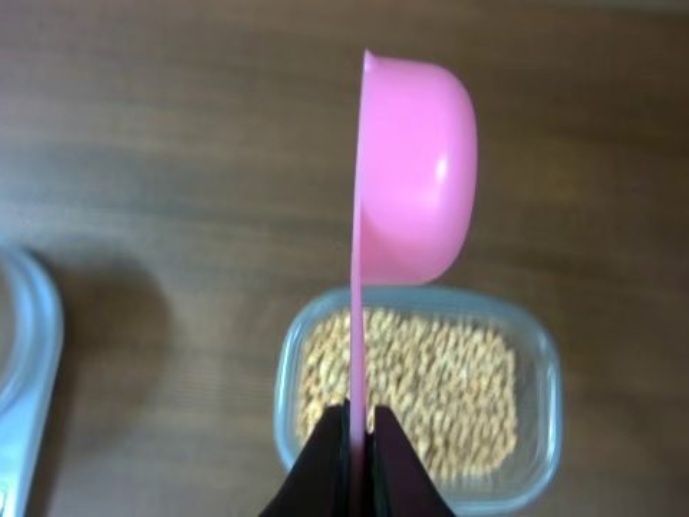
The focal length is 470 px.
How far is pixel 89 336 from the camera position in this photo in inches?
13.34

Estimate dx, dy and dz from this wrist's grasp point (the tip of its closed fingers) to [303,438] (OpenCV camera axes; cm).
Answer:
(-2.6, 6.6, 16.6)

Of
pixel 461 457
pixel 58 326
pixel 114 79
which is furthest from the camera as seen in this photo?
pixel 114 79

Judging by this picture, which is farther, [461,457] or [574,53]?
[574,53]

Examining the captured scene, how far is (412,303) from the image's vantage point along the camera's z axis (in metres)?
0.276

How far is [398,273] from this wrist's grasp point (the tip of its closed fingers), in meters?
0.043

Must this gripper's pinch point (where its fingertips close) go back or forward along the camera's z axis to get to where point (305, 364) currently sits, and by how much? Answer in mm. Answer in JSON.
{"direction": "forward", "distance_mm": 177}

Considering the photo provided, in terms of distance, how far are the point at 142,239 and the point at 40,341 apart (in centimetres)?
9.6

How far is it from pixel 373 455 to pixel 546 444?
222mm

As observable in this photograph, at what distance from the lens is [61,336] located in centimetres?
32.8

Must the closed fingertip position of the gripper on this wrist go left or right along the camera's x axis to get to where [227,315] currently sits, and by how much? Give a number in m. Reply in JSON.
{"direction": "left", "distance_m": 0.088}

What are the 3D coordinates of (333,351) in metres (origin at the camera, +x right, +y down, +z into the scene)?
(-0.006, 0.054, 0.275)

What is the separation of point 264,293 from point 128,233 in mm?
115

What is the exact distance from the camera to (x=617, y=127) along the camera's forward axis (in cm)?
38.4

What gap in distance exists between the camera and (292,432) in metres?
0.257

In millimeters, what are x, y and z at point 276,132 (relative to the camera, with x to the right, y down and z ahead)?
(-55, -102, 381)

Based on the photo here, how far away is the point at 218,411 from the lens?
0.326m

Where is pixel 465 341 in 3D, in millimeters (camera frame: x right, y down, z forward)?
(79, 54, 301)

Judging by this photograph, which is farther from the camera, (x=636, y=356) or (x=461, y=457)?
(x=636, y=356)

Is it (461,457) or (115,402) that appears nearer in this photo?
(461,457)

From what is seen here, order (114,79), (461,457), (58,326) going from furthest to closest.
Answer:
1. (114,79)
2. (58,326)
3. (461,457)

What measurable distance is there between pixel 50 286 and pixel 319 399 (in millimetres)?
210

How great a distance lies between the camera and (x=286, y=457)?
0.250 m

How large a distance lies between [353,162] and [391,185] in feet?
0.884

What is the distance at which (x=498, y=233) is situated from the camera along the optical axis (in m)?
0.360

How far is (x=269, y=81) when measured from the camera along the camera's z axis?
1.290ft
